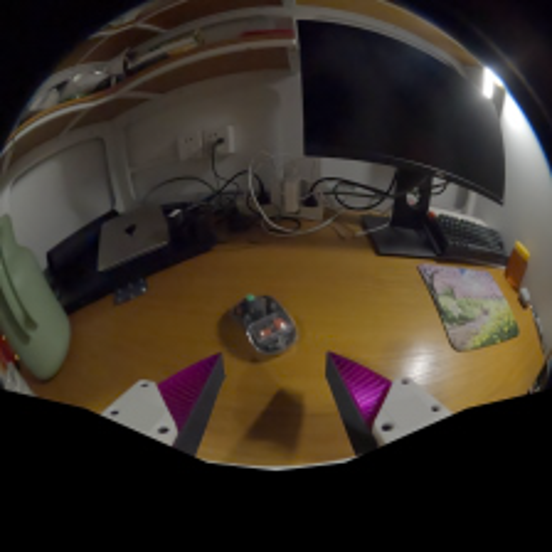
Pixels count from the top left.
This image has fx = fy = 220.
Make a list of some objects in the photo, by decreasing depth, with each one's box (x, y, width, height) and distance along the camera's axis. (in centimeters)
1. white wall socket: [177, 131, 25, 29]; 51.2 cm
2. white wall socket: [202, 126, 35, 29]; 49.1 cm
3. white power adapter: [281, 177, 20, 37]; 46.2 cm
4. clear plastic gadget: [232, 296, 66, 59]; 24.0 cm

